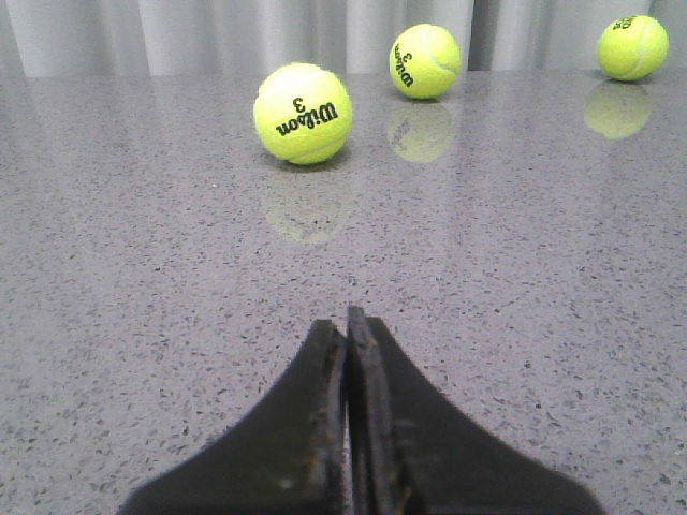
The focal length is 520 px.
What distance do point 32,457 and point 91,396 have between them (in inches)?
1.05

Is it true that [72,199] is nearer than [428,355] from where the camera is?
No

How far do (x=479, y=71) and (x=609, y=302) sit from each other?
448mm

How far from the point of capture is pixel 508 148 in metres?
0.397

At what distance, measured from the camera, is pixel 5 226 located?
301 mm

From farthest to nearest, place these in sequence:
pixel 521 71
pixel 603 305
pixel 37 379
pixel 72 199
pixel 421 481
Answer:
pixel 521 71 → pixel 72 199 → pixel 603 305 → pixel 37 379 → pixel 421 481

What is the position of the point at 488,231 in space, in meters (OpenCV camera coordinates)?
(0.079, -0.001, 0.288)

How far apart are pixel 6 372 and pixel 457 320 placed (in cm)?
17.7

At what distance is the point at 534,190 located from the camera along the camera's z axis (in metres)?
0.332

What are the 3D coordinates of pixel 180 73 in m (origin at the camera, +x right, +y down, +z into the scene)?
(-0.193, -0.189, 0.625)

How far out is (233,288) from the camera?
0.803 feet

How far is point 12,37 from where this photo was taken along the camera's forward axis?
0.597 meters

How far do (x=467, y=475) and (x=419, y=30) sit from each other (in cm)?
47.7

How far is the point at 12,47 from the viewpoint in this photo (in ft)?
1.985

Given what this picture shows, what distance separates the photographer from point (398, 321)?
22.2cm

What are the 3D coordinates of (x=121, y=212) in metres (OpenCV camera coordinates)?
(-0.132, -0.012, 0.314)

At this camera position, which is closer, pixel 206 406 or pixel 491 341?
pixel 206 406

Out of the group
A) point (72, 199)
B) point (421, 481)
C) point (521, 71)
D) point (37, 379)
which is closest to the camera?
point (421, 481)

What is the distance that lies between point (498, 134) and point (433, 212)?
6.07 inches

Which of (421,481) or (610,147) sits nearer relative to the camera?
(421,481)

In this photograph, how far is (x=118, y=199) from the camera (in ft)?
1.087

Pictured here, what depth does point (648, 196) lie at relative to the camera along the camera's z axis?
0.322 m

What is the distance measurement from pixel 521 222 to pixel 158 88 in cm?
43.5
